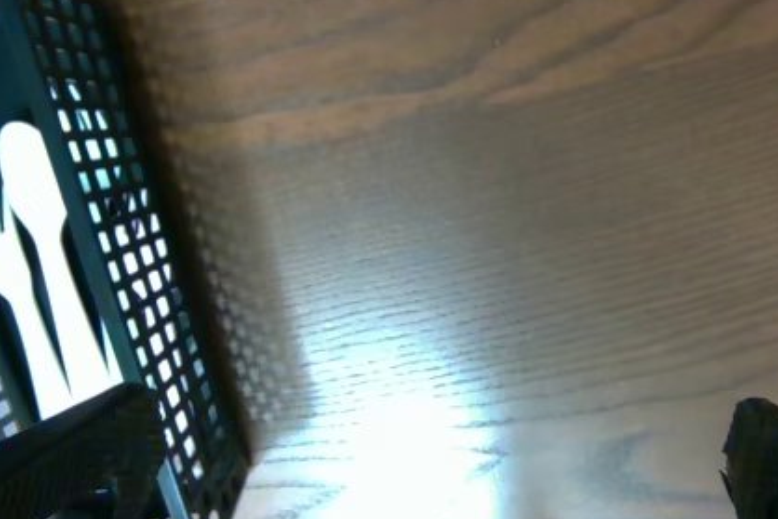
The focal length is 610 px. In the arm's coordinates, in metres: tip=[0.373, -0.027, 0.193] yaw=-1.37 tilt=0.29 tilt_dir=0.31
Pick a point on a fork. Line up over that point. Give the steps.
Fork: pixel (0, 259)
Spot straight below the gripper: (455, 229)
Offset right in the picture ≈ -0.226 m
Offset up in the picture ≈ -0.016 m
Picture right, in the arm's axes = (cos(yaw), sin(yaw)) = (cos(-1.37), sin(-1.37)) = (0.199, -0.980)
Picture up, in the arm's axes = (-sin(yaw), cos(yaw)) = (0.980, 0.199)
Move = offset right × picture right + offset up × picture up = -0.226 × (0.199, -0.980) + (-0.016) × (0.980, 0.199) = (-0.061, 0.218) m
New position = tip + move = (0.373, -0.027) + (-0.061, 0.218) = (0.312, 0.191) m
Distance to move = √((-0.061)² + 0.218²) = 0.226 m
Lined up to begin with (within 0.02 m)? 0.226 ≥ 0.02, so no
